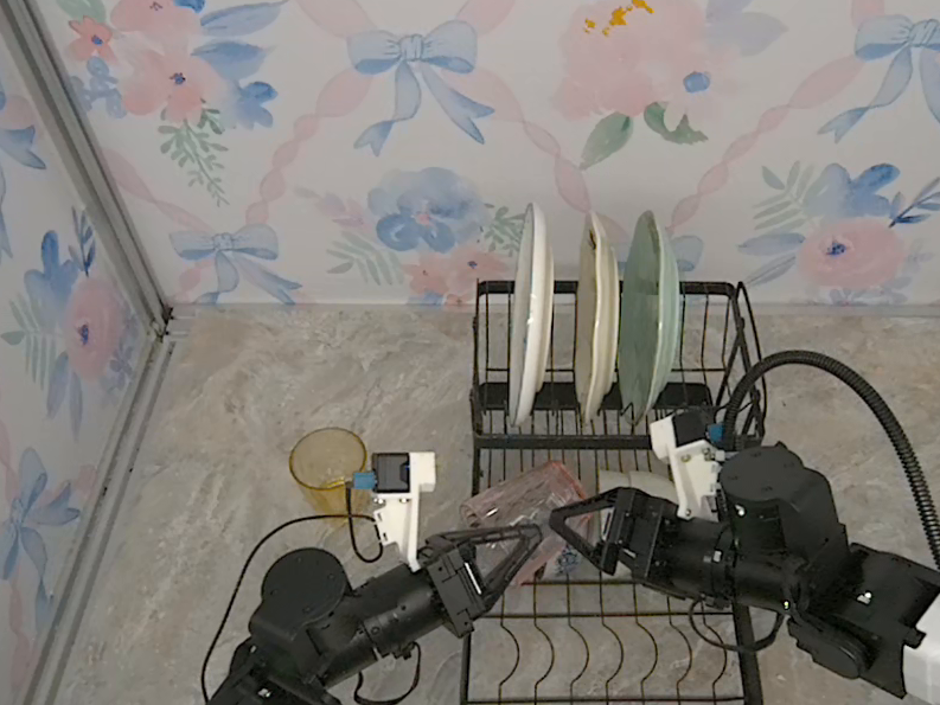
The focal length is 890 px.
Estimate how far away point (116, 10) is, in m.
0.935
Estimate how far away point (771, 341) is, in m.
1.205
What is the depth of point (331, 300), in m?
1.253
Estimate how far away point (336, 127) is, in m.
1.049
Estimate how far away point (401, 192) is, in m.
1.123
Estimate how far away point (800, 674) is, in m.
0.908
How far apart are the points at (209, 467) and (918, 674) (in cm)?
81.7
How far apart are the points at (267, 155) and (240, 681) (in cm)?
68.1
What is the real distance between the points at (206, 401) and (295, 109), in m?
0.380
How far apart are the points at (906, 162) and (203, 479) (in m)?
0.939
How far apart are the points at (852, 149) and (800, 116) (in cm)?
8.2
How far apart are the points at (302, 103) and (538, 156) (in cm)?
28.4
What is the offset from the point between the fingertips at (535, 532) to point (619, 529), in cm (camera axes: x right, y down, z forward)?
6.2, -1.2, -6.2
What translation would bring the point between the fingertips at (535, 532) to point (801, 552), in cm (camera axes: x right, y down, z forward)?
17.5, -0.7, -13.9
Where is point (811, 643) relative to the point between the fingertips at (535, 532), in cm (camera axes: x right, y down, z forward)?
18.1, 5.3, -13.9
